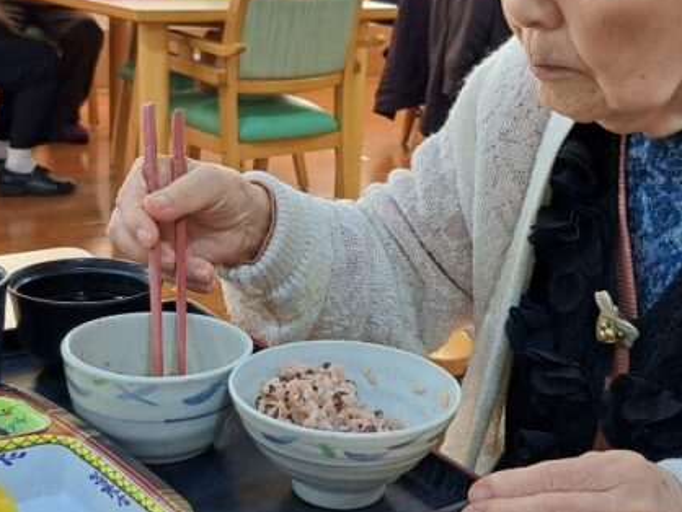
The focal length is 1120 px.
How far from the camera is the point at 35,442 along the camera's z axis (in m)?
0.79

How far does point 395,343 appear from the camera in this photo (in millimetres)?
1187

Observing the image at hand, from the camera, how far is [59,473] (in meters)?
0.79

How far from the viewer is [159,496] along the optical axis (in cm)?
73

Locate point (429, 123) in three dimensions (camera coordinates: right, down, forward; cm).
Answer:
(36, -54, 457)

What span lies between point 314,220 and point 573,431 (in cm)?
32

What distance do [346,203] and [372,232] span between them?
0.05 metres

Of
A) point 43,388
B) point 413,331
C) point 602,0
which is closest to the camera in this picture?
point 602,0

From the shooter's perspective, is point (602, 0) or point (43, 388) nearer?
point (602, 0)

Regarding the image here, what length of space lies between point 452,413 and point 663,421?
27 centimetres

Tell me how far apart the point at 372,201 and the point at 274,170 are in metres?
3.47

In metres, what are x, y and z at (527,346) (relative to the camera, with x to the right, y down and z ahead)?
(0.18, 0.09, 1.07)

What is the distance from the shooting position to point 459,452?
1.26m

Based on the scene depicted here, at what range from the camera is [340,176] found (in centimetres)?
400

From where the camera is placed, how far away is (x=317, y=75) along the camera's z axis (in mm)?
3708

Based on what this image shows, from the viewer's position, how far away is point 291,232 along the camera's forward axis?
3.57 ft

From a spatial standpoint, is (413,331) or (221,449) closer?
(221,449)

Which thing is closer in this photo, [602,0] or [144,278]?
[602,0]

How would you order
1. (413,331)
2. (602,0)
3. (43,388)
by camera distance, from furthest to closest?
(413,331) → (43,388) → (602,0)

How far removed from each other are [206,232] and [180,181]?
0.33 feet

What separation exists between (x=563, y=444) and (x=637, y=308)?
0.15 m

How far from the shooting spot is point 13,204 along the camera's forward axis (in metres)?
4.04

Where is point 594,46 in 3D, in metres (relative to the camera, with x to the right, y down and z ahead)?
(0.19, -0.16, 0.84)
